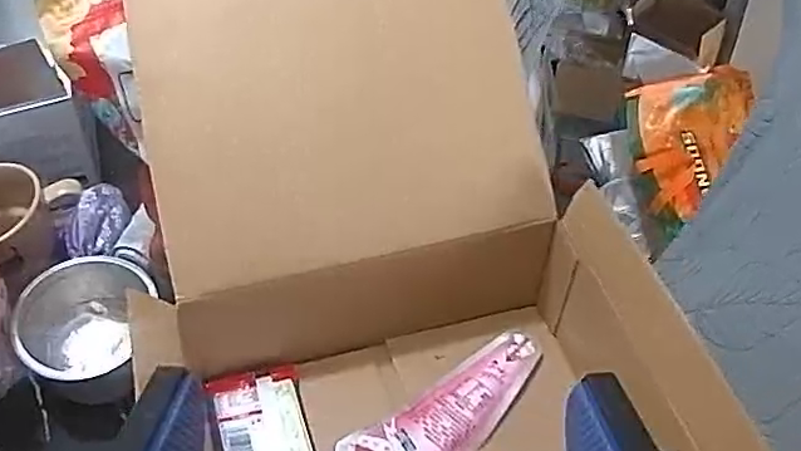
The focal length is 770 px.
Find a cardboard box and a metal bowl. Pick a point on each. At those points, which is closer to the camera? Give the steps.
Cardboard box: at (342, 146), depth ≈ 43.3 cm
Metal bowl: at (69, 322), depth ≈ 47.8 cm
Comparison: 43.3 < 47.8
Closer: cardboard box
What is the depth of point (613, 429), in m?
0.100
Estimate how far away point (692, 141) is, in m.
1.416
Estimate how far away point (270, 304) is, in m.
0.433
